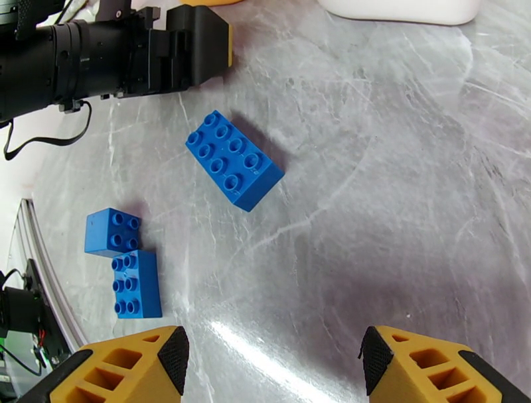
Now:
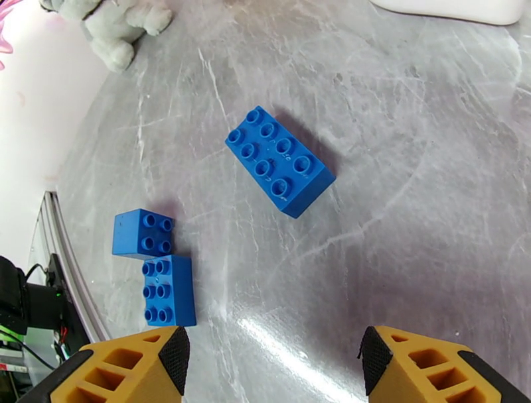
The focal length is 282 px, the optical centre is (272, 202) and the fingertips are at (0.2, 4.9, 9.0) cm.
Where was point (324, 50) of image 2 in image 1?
[279, 57]
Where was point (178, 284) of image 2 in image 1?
[145, 278]
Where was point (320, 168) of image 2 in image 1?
[268, 163]
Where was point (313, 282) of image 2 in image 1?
[266, 270]
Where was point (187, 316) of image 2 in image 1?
[153, 308]
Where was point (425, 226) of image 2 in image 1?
[368, 214]
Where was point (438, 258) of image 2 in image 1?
[383, 244]
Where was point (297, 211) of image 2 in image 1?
[249, 205]
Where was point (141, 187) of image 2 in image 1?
[110, 189]
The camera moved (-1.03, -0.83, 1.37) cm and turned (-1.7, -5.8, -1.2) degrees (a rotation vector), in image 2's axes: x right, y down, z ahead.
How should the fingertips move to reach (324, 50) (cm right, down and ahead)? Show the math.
Same point in image 1: (279, 57)
Lens distortion: too large to triangulate
Depth ≈ 17.6 cm
Right of the camera ≈ 3.8 cm
Down from the camera ≈ -10.9 cm
From the fingertips = (right, down, depth) - fingertips = (3.8, -10.9, 17.6) - (0.2, 4.9, 9.0) = (3.6, -15.8, 8.6) cm
Between the fingers? no
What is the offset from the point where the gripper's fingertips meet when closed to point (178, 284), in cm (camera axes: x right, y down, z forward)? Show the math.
Same point in image 1: (145, 278)
Lens distortion: too large to triangulate
Depth ≈ 16.8 cm
Right of the camera ≈ -6.0 cm
Down from the camera ≈ 5.3 cm
From the fingertips = (right, down, depth) - fingertips = (-6.0, 5.3, 16.8) - (0.2, 4.9, 9.0) = (-6.2, 0.4, 7.8) cm
Between the fingers? no
